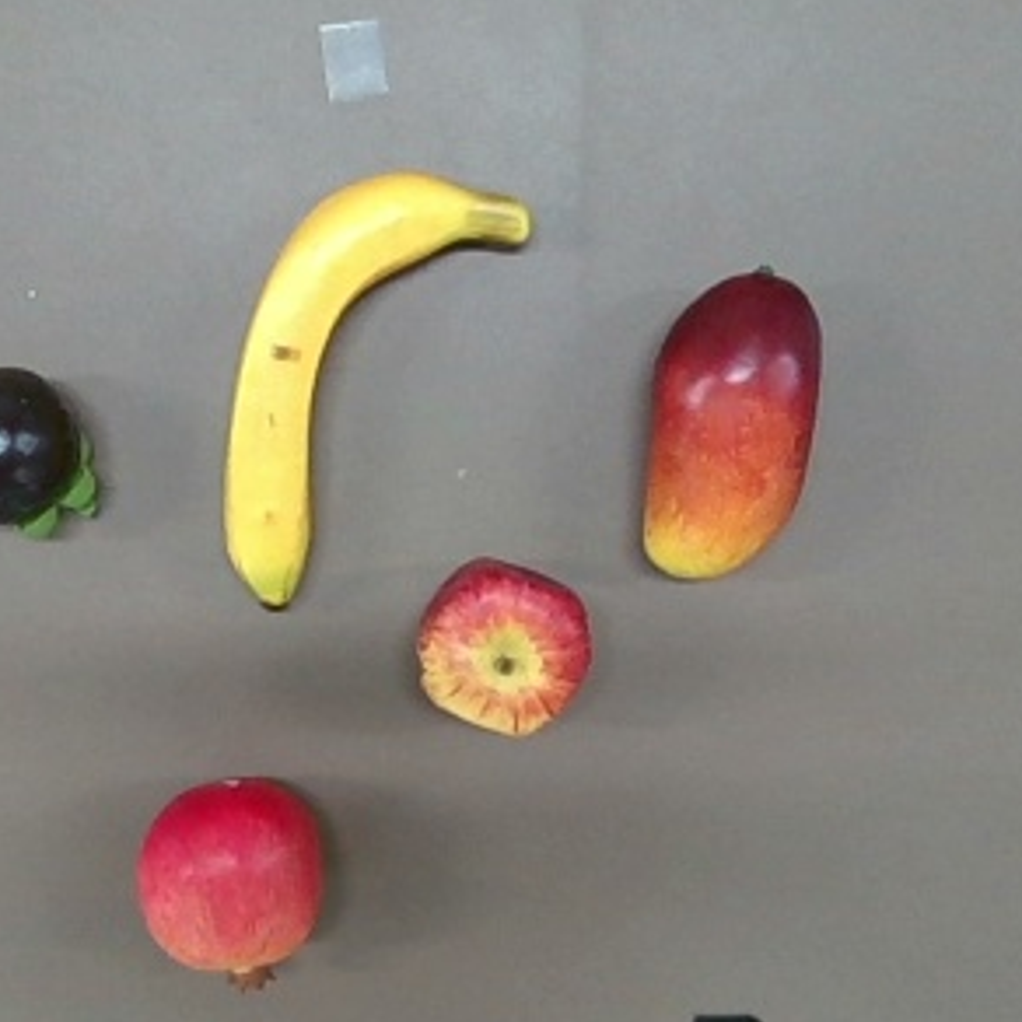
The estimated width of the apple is 6.6 cm.
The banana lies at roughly 53.1 cm from the camera.
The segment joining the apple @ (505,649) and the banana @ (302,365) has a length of 13.5 cm.
